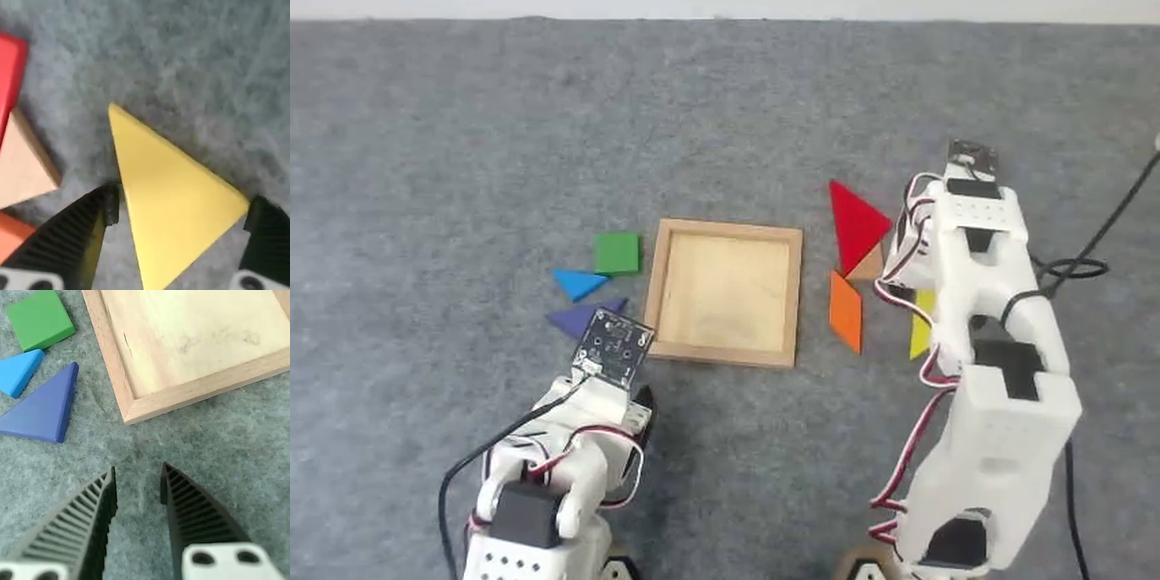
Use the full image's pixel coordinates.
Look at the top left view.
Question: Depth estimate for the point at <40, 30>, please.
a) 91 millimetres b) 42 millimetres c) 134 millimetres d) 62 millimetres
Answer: a) 91 millimetres

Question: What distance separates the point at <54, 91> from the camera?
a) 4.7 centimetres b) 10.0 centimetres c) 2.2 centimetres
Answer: b) 10.0 centimetres

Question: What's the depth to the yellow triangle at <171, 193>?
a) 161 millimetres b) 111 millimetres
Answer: b) 111 millimetres

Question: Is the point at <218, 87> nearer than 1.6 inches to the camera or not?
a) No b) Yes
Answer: a) No

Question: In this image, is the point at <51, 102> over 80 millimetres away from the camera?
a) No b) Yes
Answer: b) Yes

